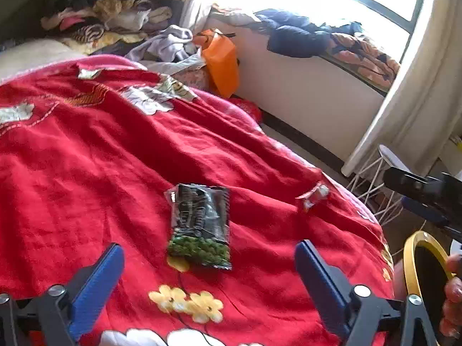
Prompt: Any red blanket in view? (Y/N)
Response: Y

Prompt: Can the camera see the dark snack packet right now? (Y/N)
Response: Y

